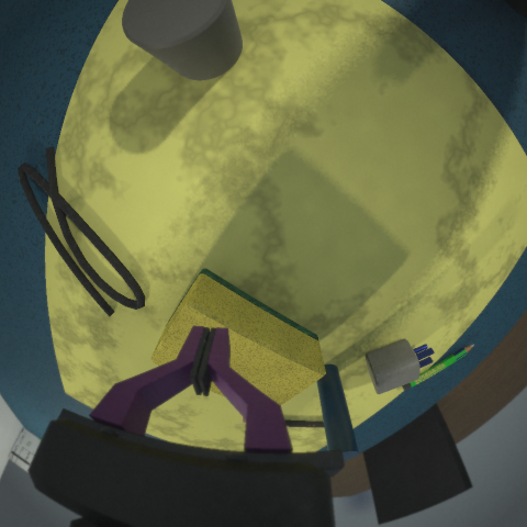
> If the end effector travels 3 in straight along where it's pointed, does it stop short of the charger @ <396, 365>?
no
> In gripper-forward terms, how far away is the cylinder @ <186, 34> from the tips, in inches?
0.4 in
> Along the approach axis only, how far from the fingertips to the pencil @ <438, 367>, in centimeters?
5.6 cm
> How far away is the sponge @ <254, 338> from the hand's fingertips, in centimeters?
3.7 cm
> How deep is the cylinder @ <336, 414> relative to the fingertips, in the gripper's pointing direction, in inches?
0.4 in
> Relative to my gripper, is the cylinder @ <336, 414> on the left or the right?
right
